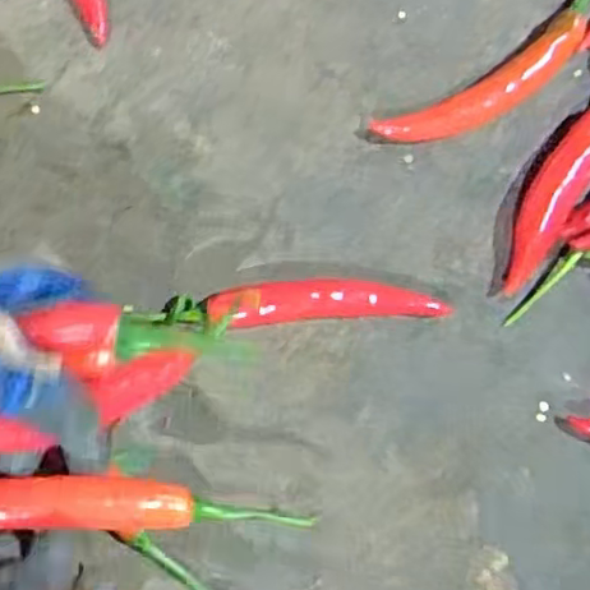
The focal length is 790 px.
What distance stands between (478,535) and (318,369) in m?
0.102

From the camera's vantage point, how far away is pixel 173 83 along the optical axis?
397 millimetres

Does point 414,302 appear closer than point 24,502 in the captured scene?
No

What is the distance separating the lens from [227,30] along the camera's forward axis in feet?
1.311

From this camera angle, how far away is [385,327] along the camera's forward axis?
15.05 inches

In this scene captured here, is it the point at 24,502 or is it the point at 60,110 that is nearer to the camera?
the point at 24,502

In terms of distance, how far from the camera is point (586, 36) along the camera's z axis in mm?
393

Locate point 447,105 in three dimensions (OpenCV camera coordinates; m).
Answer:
(0.077, -0.096, 0.388)

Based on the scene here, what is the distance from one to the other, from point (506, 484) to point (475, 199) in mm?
134

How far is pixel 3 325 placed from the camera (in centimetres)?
27.9

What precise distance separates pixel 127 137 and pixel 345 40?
0.125m

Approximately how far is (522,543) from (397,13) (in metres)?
0.265

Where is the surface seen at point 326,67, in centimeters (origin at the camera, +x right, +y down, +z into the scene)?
(1.6, -11.9, 39.9)

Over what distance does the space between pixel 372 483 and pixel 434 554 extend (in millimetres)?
41

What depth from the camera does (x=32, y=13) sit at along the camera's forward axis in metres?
0.402

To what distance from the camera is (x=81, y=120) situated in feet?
1.294

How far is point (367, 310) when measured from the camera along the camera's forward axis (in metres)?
0.376

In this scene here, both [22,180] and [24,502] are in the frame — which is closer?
[24,502]

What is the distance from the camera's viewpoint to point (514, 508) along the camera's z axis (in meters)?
0.373

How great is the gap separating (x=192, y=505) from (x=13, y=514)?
0.226ft

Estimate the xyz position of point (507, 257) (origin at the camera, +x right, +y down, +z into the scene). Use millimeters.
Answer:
(104, -19, 385)
